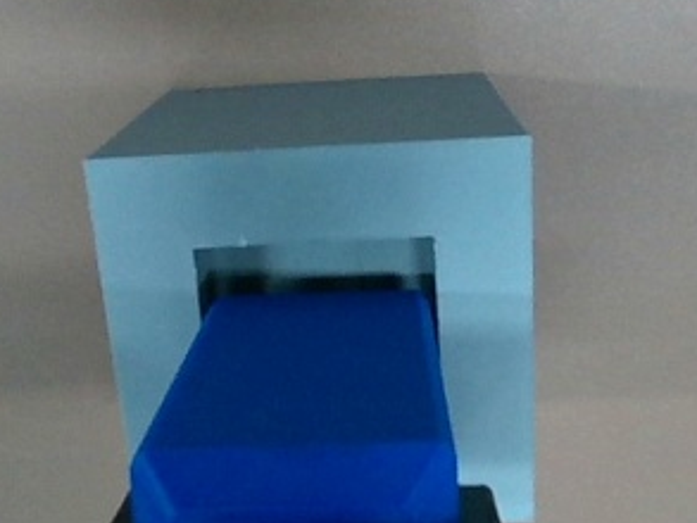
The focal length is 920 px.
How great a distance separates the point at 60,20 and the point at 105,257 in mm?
95

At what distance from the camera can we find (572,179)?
263 millimetres

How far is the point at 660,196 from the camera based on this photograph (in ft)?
0.868

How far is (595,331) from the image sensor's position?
0.279 meters

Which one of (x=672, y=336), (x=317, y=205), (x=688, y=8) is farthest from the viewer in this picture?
(x=672, y=336)

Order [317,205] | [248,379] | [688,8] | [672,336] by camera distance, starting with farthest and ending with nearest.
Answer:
[672,336], [688,8], [317,205], [248,379]

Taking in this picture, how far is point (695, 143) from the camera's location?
0.259 metres

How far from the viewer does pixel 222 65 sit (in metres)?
0.255

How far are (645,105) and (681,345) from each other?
0.076 m

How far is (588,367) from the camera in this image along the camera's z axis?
0.283 m

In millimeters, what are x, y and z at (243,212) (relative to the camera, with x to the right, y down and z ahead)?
(-21, -10, 186)

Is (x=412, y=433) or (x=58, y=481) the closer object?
(x=412, y=433)

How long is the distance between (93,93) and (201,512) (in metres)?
0.162

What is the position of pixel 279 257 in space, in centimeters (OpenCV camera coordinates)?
(-1.5, -0.1, 19.7)

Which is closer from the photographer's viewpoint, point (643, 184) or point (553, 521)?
point (643, 184)

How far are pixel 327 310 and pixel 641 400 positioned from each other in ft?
0.469

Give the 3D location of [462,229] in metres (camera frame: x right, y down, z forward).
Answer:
(0.023, -0.007, 0.186)

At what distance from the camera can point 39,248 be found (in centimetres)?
27.4

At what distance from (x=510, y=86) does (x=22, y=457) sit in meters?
0.190

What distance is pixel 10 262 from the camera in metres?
0.276

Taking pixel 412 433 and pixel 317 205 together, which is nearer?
pixel 412 433

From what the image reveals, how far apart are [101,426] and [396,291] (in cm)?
13.6

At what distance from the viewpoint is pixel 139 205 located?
7.32 inches
